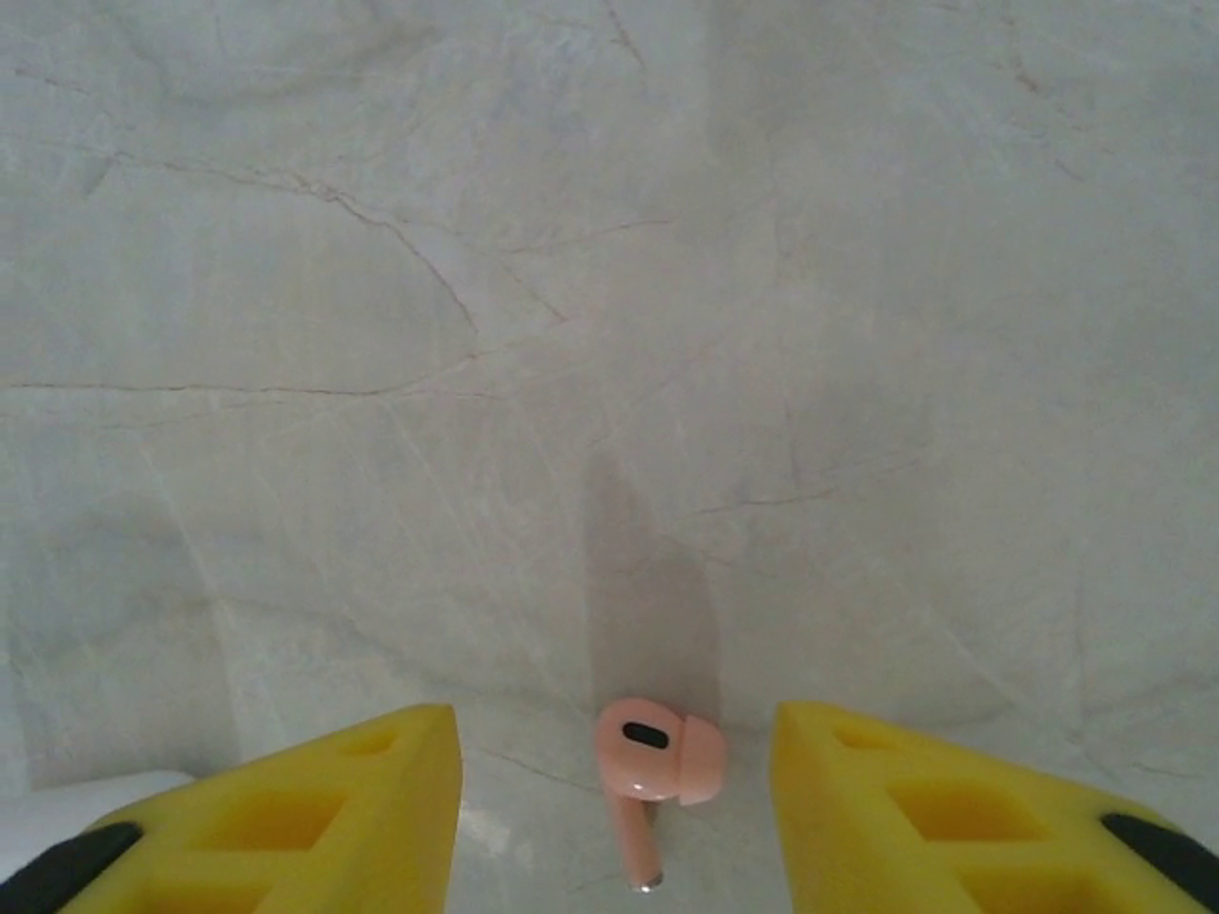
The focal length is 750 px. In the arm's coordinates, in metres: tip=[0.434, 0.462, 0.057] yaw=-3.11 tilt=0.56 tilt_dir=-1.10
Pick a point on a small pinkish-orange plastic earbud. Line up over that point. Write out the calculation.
Small pinkish-orange plastic earbud: pixel (658, 756)
Spot straight below the gripper: (666, 673)
Error right in the image ≈ 0.000 m
Error up in the image ≈ -0.010 m
Image right, in the arm's axes = (cos(yaw), sin(yaw)) = (cos(-3.11), sin(-3.11)) = (-1.000, -0.032)
Image up, in the arm's axes = (-sin(yaw), cos(yaw)) = (0.032, -1.000)
Move = error right · image right + error up · image up = 0.000 · (-1.000, -0.032) + (-0.010) · (0.032, -1.000) = (0.000, 0.010) m
New position = tip + move = (0.434, 0.462) + (0.000, 0.010) = (0.434, 0.472) m
Distance to move = √(0.000² + 0.010²) = 0.010 m
Lined up before the move (within 0.02 m)? 0.010 < 0.02, so yes
